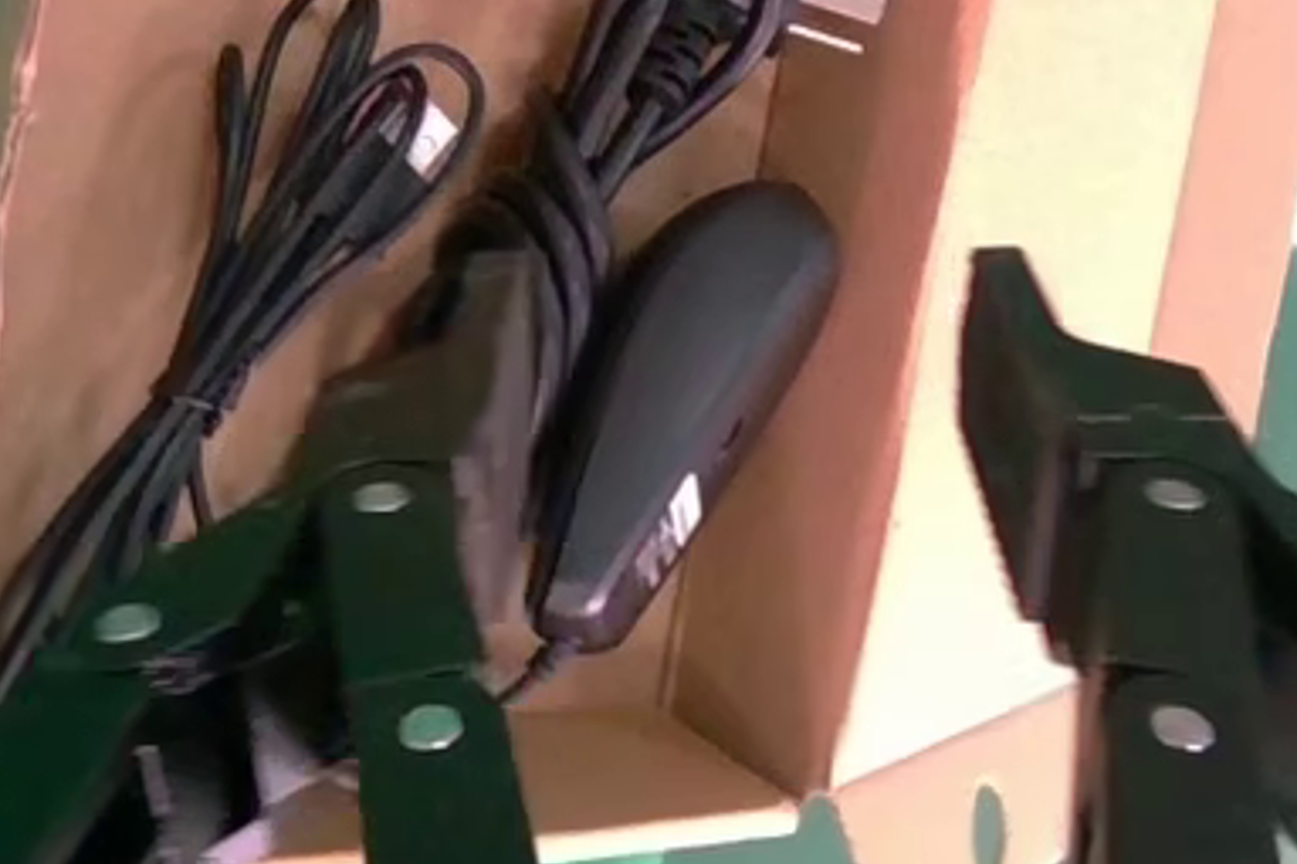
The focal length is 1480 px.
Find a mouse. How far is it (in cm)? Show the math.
Location: (685, 367)
Edges: (536, 604), (792, 185)
Apparent span = sqrt((792 - 536)^2 + (604 - 185)^2) = 491 px
Actual span ≈ 9.6 cm
Depth = focal length * actual span / apparent span = 1480 * 9.6 / 491 = 28.9 cm
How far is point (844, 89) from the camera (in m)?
0.306
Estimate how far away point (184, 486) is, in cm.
24.4
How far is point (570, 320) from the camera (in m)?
0.269
